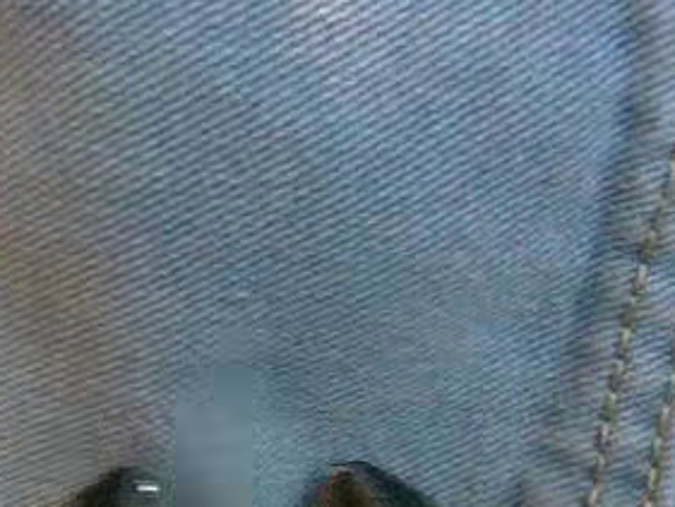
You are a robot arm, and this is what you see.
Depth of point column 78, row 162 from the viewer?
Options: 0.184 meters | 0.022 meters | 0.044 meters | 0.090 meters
0.090 meters
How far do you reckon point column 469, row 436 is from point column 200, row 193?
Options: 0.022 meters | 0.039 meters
0.039 meters
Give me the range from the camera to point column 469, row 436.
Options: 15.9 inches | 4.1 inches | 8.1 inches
4.1 inches
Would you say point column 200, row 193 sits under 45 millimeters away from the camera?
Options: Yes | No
No
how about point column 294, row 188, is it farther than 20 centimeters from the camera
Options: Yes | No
No
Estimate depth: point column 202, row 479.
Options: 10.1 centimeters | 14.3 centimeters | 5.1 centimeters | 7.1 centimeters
10.1 centimeters
